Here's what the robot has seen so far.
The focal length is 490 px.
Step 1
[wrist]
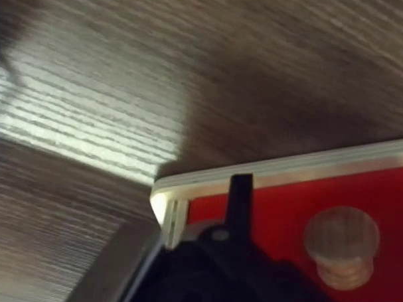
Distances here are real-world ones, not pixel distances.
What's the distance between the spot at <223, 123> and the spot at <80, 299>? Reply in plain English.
About 0.115 meters, straight-line.
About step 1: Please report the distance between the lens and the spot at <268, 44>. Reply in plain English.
It's about 0.179 meters away.
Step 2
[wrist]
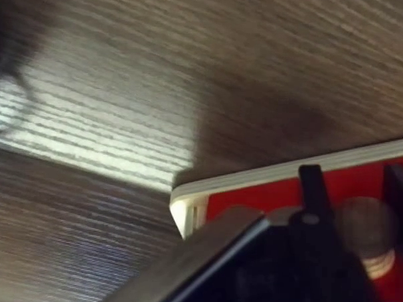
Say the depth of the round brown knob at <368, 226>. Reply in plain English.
It's about 0.154 meters away.
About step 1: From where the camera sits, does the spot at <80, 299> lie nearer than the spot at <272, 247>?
yes
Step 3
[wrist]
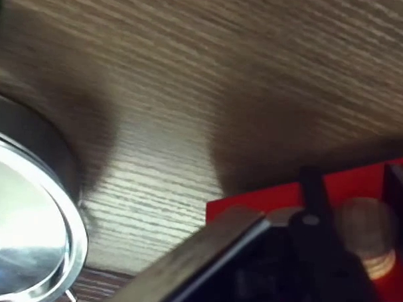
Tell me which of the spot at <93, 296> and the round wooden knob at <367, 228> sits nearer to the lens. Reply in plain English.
The round wooden knob at <367, 228>, it seems.
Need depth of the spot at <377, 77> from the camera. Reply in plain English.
0.194 meters.
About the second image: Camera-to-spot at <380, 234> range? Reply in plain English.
Roughly 0.151 meters from the viewpoint.
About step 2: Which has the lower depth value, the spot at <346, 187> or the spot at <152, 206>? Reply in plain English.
The closer one is the spot at <346, 187>.
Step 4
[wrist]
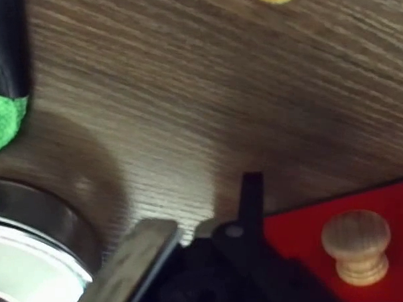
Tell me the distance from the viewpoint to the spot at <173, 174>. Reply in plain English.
Maybe 0.221 meters.
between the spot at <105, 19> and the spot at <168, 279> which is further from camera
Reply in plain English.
Probably the spot at <105, 19>.
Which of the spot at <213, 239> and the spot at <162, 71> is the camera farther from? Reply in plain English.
The spot at <162, 71> sits farther back.
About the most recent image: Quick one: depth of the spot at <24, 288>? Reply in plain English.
0.201 meters, roughly.
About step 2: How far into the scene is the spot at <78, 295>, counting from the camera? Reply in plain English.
Somewhere near 0.286 meters.
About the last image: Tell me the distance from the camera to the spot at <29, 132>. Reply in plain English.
It's 0.211 meters away.
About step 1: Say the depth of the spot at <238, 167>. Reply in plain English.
The spot at <238, 167> sits about 0.210 meters away.
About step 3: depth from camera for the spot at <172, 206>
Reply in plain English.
0.240 meters.
